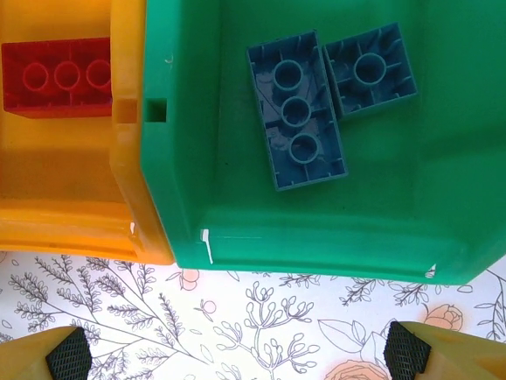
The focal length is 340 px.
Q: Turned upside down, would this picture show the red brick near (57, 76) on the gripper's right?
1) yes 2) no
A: 1)
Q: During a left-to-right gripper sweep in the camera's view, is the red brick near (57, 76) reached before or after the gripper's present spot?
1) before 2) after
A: 1)
